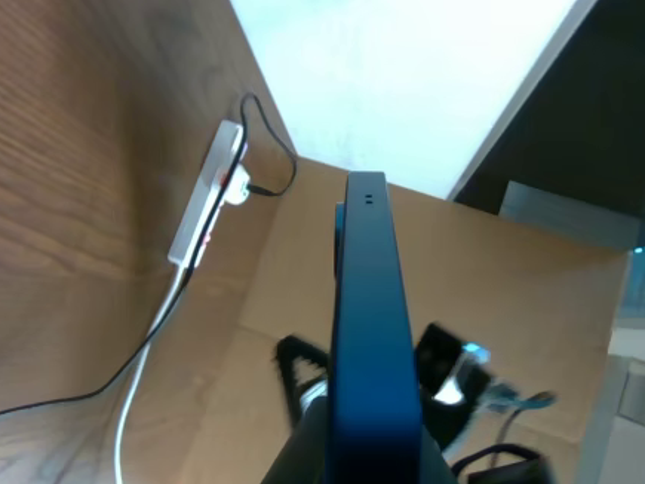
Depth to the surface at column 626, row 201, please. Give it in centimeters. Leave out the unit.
99.3
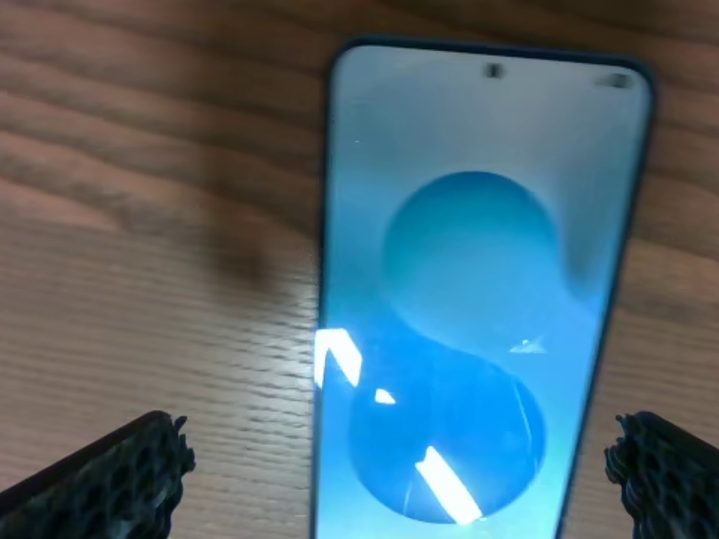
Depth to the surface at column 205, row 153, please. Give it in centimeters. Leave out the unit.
12.5
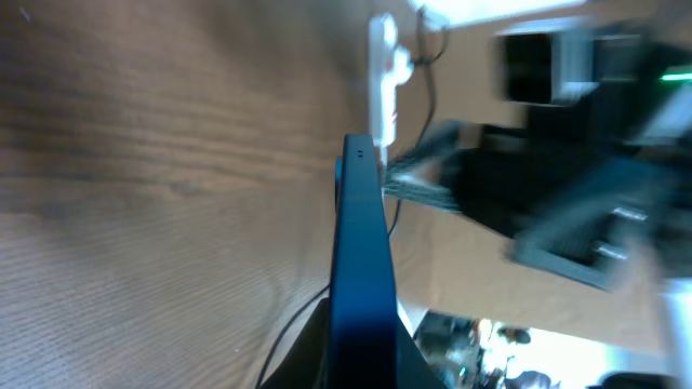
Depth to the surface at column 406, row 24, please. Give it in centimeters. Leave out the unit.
75.2
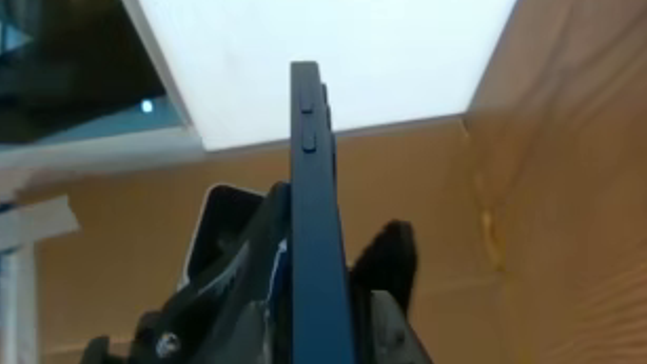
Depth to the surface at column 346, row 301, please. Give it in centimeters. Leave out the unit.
9.1
